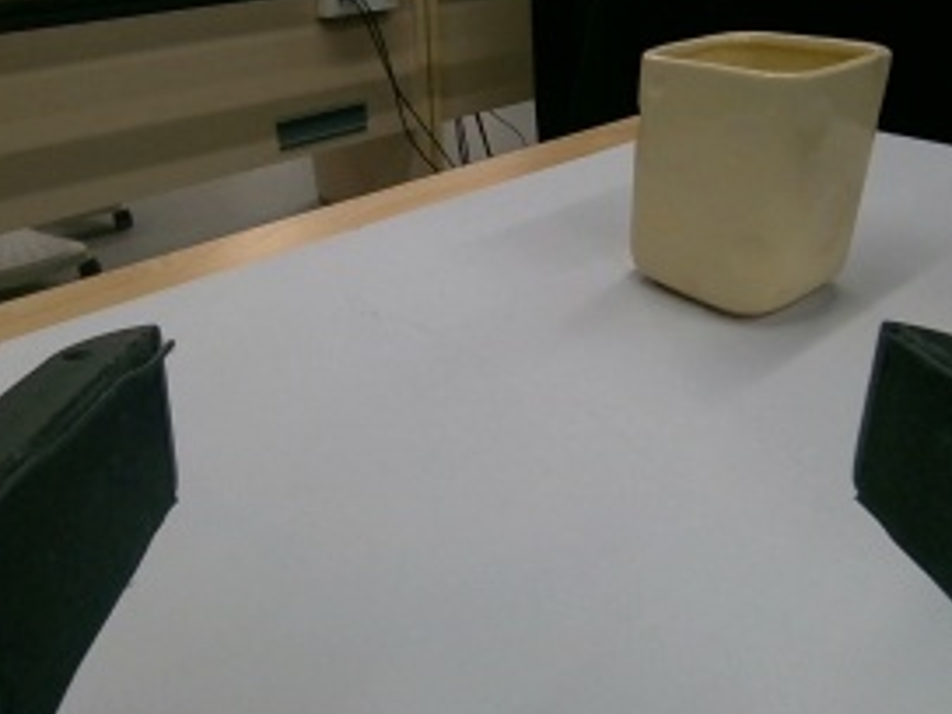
Looking at the picture, what's the actual width of the cream square ceramic cup?
=> Maybe 93 millimetres.
If I'm looking through this camera, how far away is the cream square ceramic cup?
=> Estimated at 286 millimetres.
